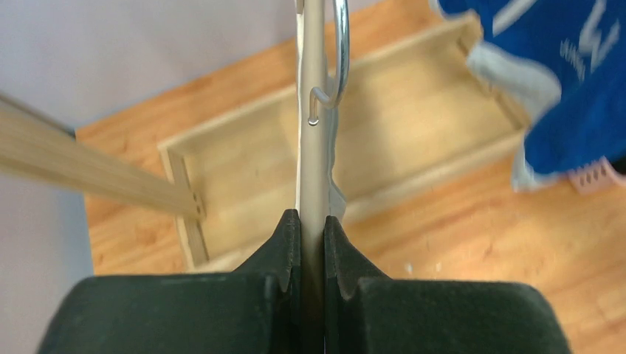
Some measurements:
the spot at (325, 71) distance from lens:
14.6 cm.
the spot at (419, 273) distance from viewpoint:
45.8 cm.
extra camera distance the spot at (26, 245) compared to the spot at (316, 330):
36.3 cm.
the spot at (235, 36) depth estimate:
57.2 cm.
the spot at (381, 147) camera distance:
52.1 cm.
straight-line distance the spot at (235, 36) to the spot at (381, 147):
32.9 cm.
